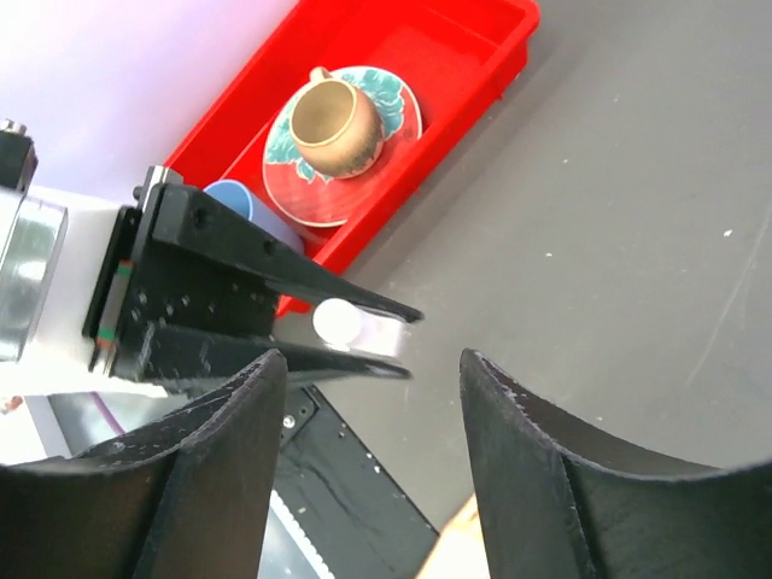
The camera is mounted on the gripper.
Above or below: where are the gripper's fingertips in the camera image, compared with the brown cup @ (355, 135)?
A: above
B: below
B
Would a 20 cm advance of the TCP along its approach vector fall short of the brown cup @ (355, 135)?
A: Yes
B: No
A
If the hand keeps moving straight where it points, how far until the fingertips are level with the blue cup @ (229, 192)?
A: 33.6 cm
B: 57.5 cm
A
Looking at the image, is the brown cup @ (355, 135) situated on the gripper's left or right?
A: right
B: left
B
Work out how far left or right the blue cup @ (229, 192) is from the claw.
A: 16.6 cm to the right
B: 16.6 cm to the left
B
